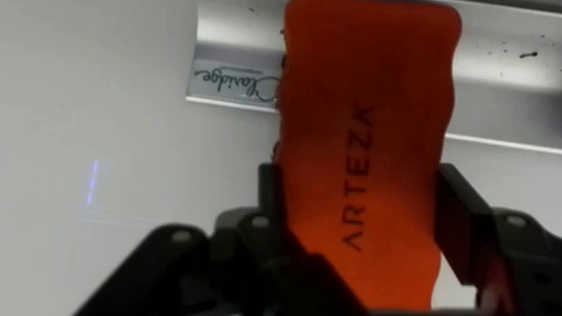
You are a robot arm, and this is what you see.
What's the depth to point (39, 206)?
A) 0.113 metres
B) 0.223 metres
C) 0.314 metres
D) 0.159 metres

B) 0.223 metres

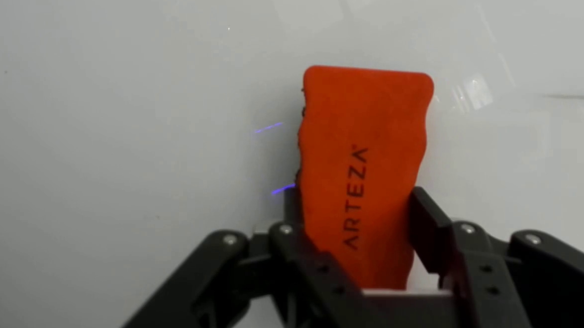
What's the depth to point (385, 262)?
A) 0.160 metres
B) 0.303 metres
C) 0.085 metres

A) 0.160 metres

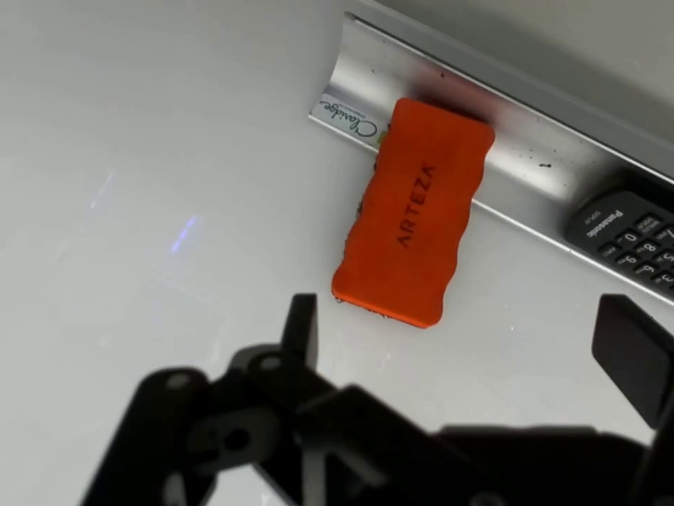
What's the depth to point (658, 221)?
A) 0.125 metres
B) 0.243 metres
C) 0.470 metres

B) 0.243 metres

